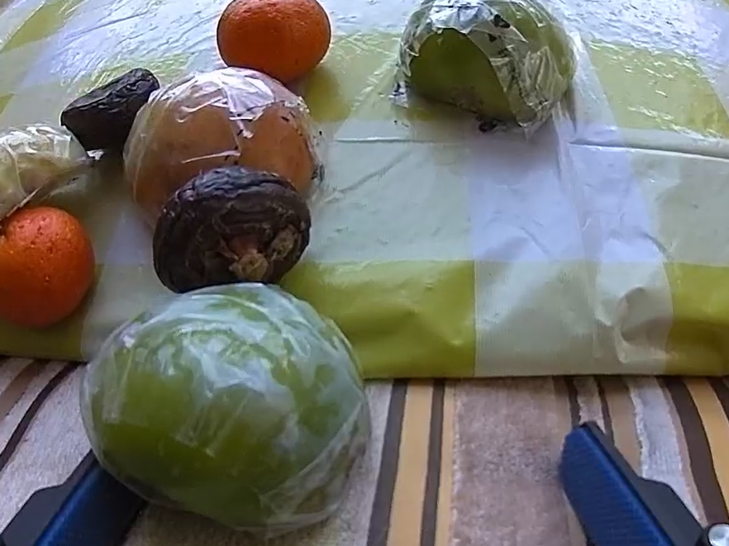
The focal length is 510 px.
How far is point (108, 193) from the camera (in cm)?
16.4
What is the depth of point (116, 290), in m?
0.14
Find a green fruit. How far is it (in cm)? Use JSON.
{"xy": [227, 402], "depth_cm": 8.0}
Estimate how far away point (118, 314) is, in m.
0.14
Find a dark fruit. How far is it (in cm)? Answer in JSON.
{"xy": [236, 223], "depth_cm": 11.1}
